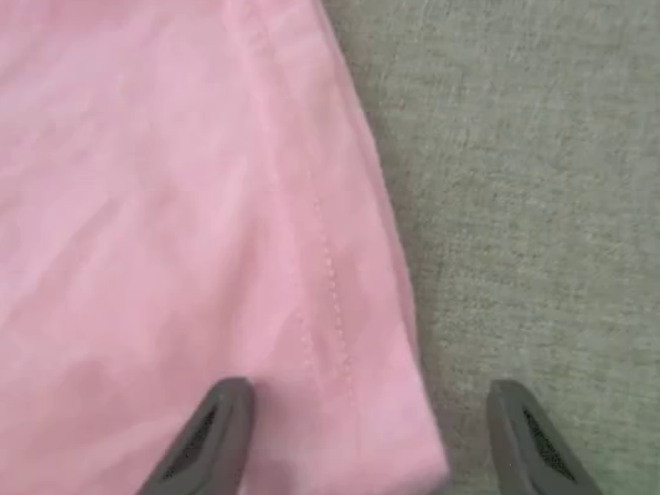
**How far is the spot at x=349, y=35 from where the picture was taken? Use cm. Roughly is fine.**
15 centimetres.

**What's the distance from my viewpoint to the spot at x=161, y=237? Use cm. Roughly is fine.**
12 centimetres.

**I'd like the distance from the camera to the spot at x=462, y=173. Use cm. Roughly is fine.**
13 centimetres.

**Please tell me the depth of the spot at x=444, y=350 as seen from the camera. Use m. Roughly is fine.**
0.11 metres.

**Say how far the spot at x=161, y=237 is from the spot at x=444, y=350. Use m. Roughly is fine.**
0.06 metres.

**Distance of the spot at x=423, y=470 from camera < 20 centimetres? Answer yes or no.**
Yes.

